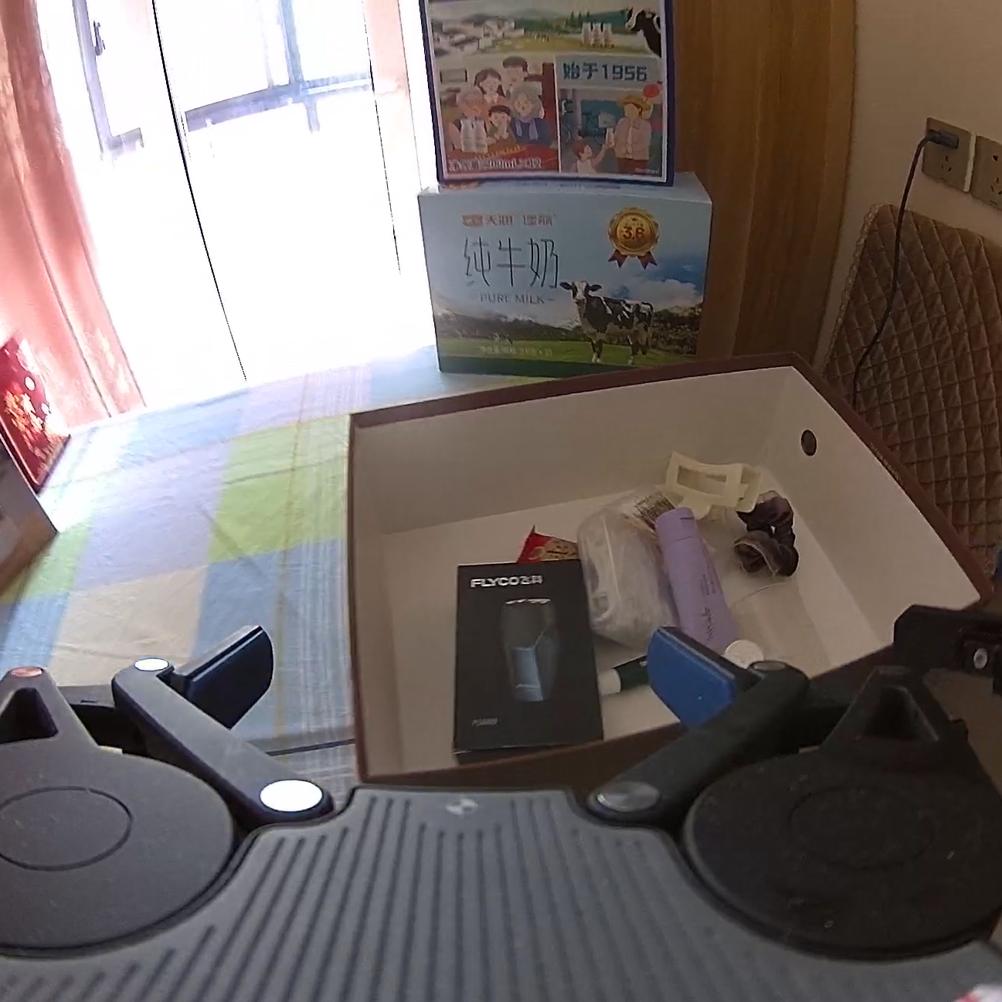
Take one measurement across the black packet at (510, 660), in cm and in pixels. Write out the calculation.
Real size ≈ 7.8 cm
Endpoints: (456, 664), (594, 656)
Size in the image = √((594 − 456)² + (664 − 656)²) = 138 px
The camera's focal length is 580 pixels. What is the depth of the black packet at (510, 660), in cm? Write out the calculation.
Distance = focal length × real size ÷ size in the image = 580 × 7.8 ÷ 138 = 32.8 cm
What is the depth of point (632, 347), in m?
0.552
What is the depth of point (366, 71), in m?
1.253
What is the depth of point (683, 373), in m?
0.389
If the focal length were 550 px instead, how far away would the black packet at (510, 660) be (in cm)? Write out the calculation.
Distance = focal length × real size ÷ size in the image = 550 × 7.8 ÷ 138 = 31.1 cm
